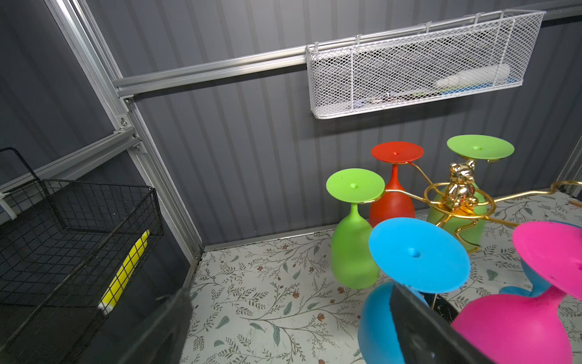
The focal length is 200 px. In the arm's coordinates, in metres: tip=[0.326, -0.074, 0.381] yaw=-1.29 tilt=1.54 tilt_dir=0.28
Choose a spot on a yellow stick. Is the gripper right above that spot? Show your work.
Yellow stick: pixel (126, 271)
Going straight down, the gripper lands: below the picture
Offset right in the picture ≈ -0.222 m
Offset up in the picture ≈ 0.120 m
Picture right, in the arm's axes = (cos(yaw), sin(yaw)) = (cos(-1.29), sin(-1.29)) = (0.277, -0.961)
Picture up, in the arm's axes = (-sin(yaw), cos(yaw)) = (0.961, 0.277)
Move = offset right * picture right + offset up * picture up = -0.222 * (0.277, -0.961) + 0.120 * (0.961, 0.277) = (0.054, 0.247) m
Goal = tip + move = (0.326, -0.074) + (0.054, 0.247) = (0.380, 0.173) m
Length of the move = sqrt(0.054^2 + 0.247^2) = 0.253 m
Lined up (within 0.02 m)? 0.253 >= 0.02, so no
